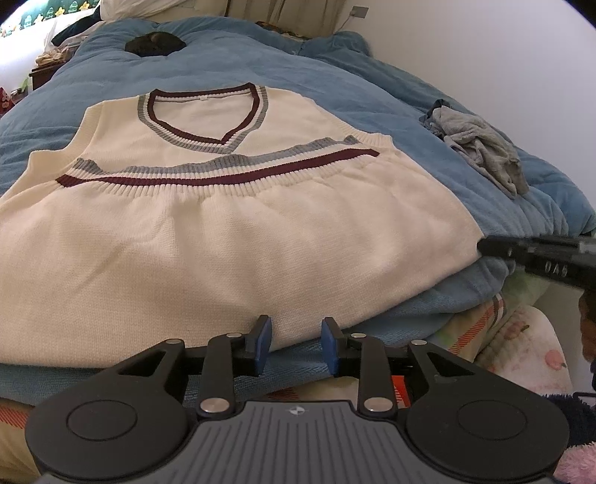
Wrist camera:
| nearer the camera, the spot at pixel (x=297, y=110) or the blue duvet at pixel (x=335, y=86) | the spot at pixel (x=297, y=110) |
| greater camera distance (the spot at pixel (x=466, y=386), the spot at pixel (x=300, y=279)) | the spot at pixel (x=300, y=279) |
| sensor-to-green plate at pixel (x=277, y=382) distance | green plate not found |
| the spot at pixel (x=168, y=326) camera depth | 124 millimeters |
